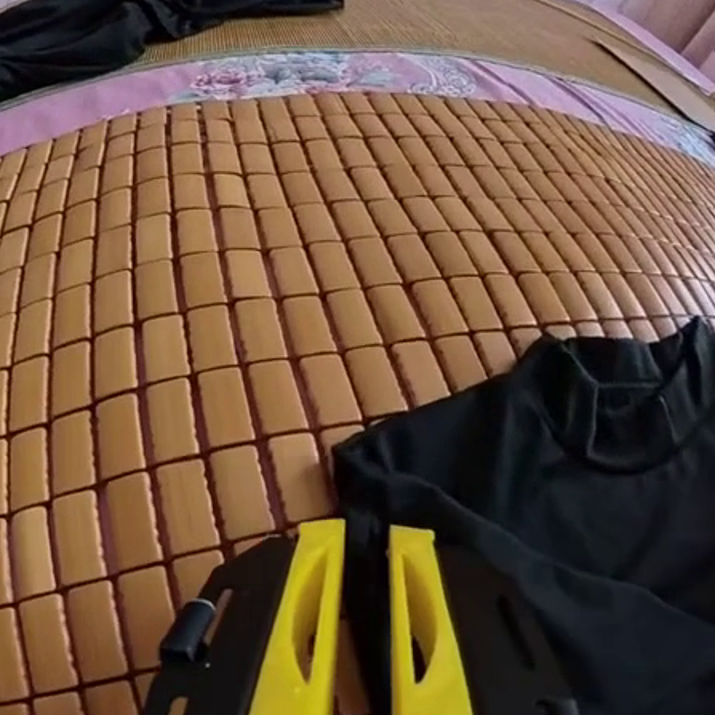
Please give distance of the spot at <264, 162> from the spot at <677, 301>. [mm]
approximately 313mm
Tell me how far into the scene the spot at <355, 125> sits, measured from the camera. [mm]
approximately 356mm
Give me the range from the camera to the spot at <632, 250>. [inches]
approximately 12.7in
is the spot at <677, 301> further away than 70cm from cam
nope
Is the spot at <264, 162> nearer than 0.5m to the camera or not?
yep
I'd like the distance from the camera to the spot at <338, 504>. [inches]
approximately 7.0in
